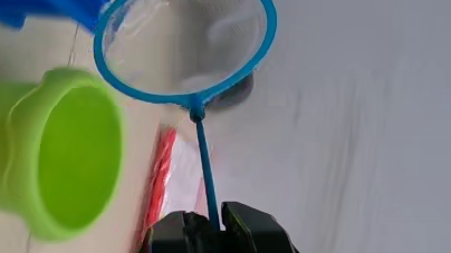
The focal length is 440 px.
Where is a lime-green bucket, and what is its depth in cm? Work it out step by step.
Location: (34, 161)
Edges: (27, 223), (72, 69)
Size in the image = sqrt((72 - 27)**2 + (223 - 69)**2) = 160 px
True size ~ 10.2 cm
Distance from the camera = focal length * true size / size in the image = 440 * 10.2 / 160 = 28.1 cm
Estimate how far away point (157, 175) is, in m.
0.612
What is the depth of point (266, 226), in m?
0.074
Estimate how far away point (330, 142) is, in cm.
74.9
